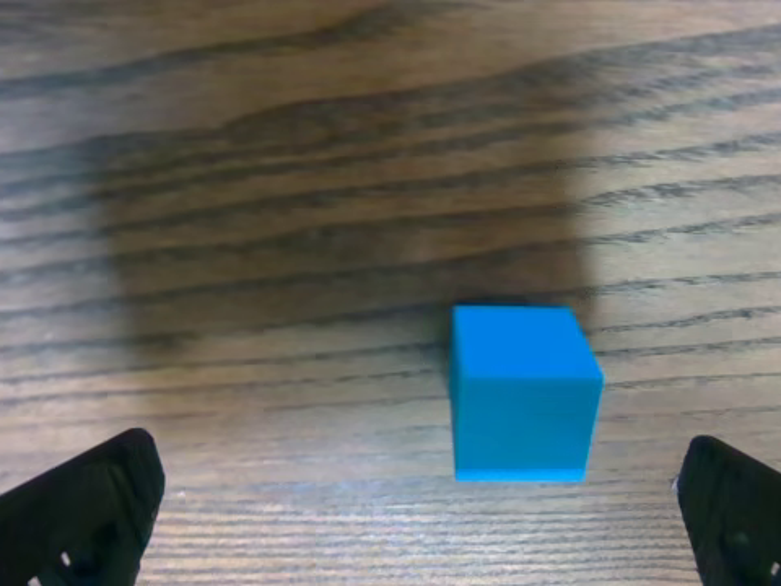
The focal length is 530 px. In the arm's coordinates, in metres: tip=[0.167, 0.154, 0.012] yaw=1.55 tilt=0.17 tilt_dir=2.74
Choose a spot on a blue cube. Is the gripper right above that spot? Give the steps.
Blue cube: at (526, 383)
Spot straight below the gripper: (423, 371)
Offset right in the image ≈ 0.018 m
Offset up in the image ≈ 0.015 m, after correcting for the viewing angle (in raw pixels, the point is below the landing spot)
Image right, in the arm's axes = (cos(yaw), sin(yaw)) = (cos(1.55), sin(1.55)) = (0.021, 1.000)
Image up, in the arm's axes = (-sin(yaw), cos(yaw)) = (-1.000, 0.021)
Move = offset right × image right + offset up × image up = 0.018 × (0.021, 1.000) + 0.015 × (-1.000, 0.021) = (-0.015, 0.018) m
Target = tip + move = (0.167, 0.154) + (-0.015, 0.018) = (0.152, 0.172) m
Distance to move = √((-0.015)² + 0.018²) = 0.023 m
Lined up (within 0.02 m)? 0.023 ≥ 0.02, so no
